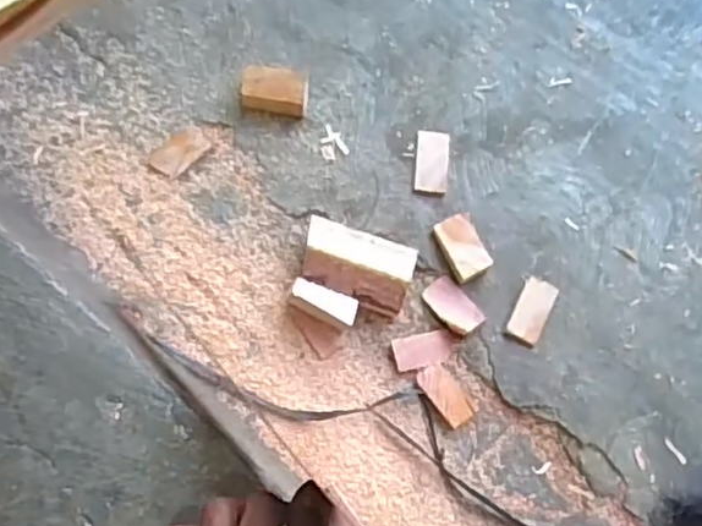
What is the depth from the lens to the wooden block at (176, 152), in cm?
65.4
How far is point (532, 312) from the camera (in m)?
0.651
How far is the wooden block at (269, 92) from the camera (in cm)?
65.7
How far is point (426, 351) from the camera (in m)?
0.645
